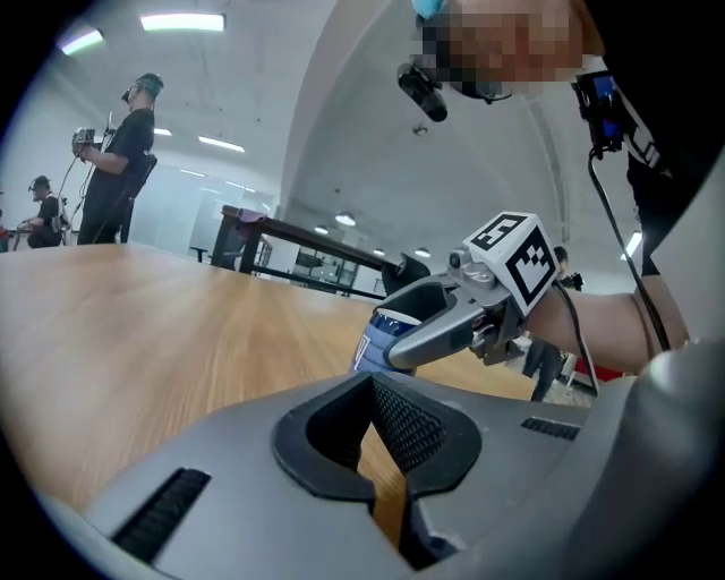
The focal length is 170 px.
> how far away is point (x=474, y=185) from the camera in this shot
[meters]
Estimated at 2.85 m.
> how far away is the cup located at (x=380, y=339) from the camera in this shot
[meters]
Estimated at 0.16 m.
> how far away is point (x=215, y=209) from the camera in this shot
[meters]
Estimated at 3.62 m.
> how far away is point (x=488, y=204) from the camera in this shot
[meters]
Estimated at 3.15 m.
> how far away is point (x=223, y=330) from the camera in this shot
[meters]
Estimated at 0.20 m.
